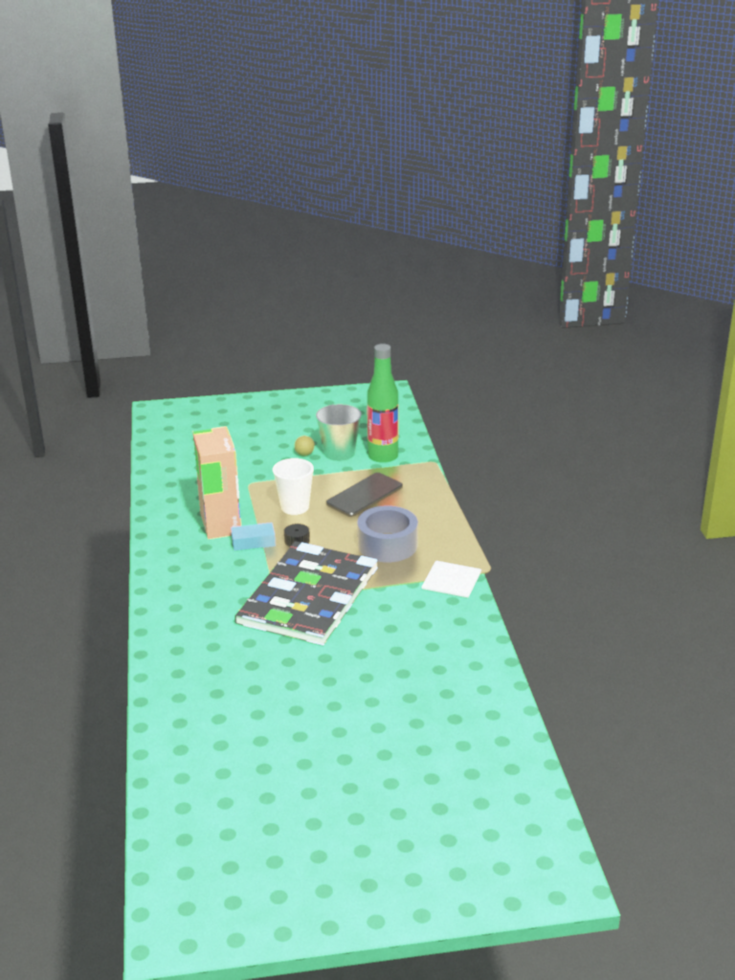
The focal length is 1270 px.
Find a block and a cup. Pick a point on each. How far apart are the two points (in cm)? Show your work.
Block: at (253, 536), depth ≈ 219.0 cm
Cup: at (294, 484), depth ≈ 224.9 cm
Offset in the image plane ≈ 11.2 cm
Depth offset = 224.9 - 219.0 = 5.9 cm
Straight-line distance = √(offset in the image plane² + depth offset²) = √(11.2² + 5.9²) = 12.7 cm
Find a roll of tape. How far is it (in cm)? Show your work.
Pixel: (388, 543)
Edge pixels: (358, 534), (417, 534)
Size in the image = 417 - 358 = 59 px
Physical size ≈ 10.1 cm
Distance = focal length × physical size / size in the image = 1270 × 10.1 / 59 = 217.4 cm
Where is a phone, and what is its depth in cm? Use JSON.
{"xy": [364, 494], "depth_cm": 233.3}
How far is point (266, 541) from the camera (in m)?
2.197
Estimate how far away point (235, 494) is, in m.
2.198
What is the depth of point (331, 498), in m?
2.323
